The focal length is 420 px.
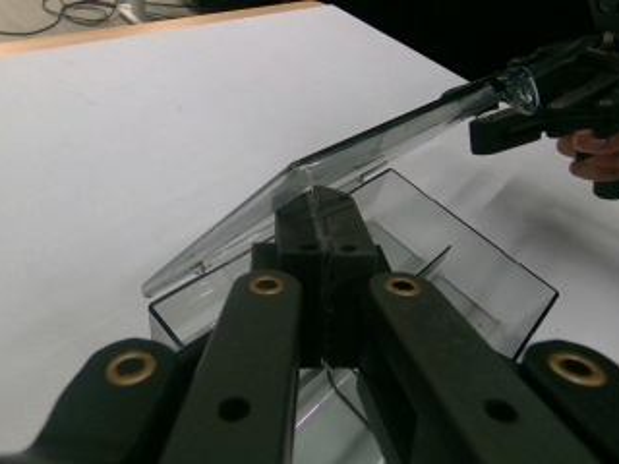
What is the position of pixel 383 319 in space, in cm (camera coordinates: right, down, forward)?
(1.2, 1.5, 7.1)

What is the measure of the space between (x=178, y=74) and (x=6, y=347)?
0.28 m

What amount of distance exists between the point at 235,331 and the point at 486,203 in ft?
1.12

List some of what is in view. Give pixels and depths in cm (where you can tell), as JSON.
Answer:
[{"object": "lid", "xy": [356, 161]}, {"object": "box", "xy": [442, 252], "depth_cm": 26.8}]

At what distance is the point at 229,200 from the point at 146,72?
6.88 inches

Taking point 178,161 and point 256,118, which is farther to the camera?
point 256,118

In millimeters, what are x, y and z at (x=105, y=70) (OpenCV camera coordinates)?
(-179, -142, 356)

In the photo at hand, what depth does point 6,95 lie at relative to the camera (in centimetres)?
30.2

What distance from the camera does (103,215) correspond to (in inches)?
9.86

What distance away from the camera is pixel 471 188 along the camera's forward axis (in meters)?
0.37

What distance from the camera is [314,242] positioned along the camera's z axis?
91mm

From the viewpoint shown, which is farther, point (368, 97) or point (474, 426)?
point (368, 97)

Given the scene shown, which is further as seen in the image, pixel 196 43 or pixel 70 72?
pixel 196 43

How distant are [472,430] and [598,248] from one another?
15.15 inches

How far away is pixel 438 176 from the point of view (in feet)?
1.22

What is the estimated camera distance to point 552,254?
13.50 inches

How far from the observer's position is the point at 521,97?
258mm

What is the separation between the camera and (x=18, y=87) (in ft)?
1.02
